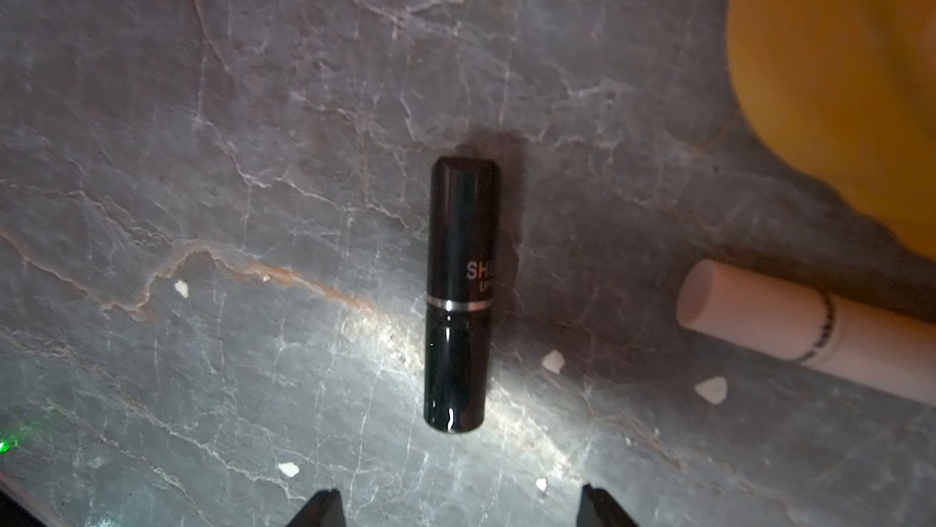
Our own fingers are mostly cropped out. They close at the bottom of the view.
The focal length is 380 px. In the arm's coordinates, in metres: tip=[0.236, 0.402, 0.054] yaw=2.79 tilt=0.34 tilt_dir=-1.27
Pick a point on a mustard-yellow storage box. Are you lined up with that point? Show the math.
Mustard-yellow storage box: at (869, 85)
Spot straight below the gripper: (483, 427)
Error right in the image ≈ 0.093 m
Error up in the image ≈ 0.098 m
Image right, in the arm's axes = (cos(yaw), sin(yaw)) = (cos(2.79), sin(2.79)) = (-0.939, 0.344)
Image up, in the arm's axes = (-sin(yaw), cos(yaw)) = (-0.344, -0.939)
Move = error right × image right + error up × image up = 0.093 × (-0.939, 0.344) + 0.098 × (-0.344, -0.939) = (-0.121, -0.060) m
Target = tip + move = (0.236, 0.402) + (-0.121, -0.060) = (0.115, 0.342) m
Length of the move = √((-0.121)² + (-0.060)²) = 0.135 m
Lined up (within 0.02 m)? 0.135 ≥ 0.02, so no
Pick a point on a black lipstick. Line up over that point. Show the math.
Black lipstick: at (460, 296)
Spot straight below the gripper: (483, 427)
Error right in the image ≈ -0.005 m
Error up in the image ≈ 0.048 m
Image right, in the arm's axes = (cos(yaw), sin(yaw)) = (cos(2.79), sin(2.79)) = (-0.939, 0.344)
Image up, in the arm's axes = (-sin(yaw), cos(yaw)) = (-0.344, -0.939)
Move = error right × image right + error up × image up = -0.005 × (-0.939, 0.344) + 0.048 × (-0.344, -0.939) = (-0.012, -0.047) m
Target = tip + move = (0.236, 0.402) + (-0.012, -0.047) = (0.224, 0.355) m
Length of the move = √((-0.012)² + (-0.047)²) = 0.049 m
Lined up already (within 0.02 m)? 0.049 ≥ 0.02, so no
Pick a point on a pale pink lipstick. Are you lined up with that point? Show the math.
Pale pink lipstick: at (788, 328)
Spot straight below the gripper: (483, 427)
Error right in the image ≈ 0.078 m
Error up in the image ≈ 0.043 m
Image right, in the arm's axes = (cos(yaw), sin(yaw)) = (cos(2.79), sin(2.79)) = (-0.939, 0.344)
Image up, in the arm's axes = (-sin(yaw), cos(yaw)) = (-0.344, -0.939)
Move = error right × image right + error up × image up = 0.078 × (-0.939, 0.344) + 0.043 × (-0.344, -0.939) = (-0.088, -0.014) m
Target = tip + move = (0.236, 0.402) + (-0.088, -0.014) = (0.148, 0.388) m
Length of the move = √((-0.088)² + (-0.014)²) = 0.089 m
Lined up (within 0.02 m)? 0.089 ≥ 0.02, so no
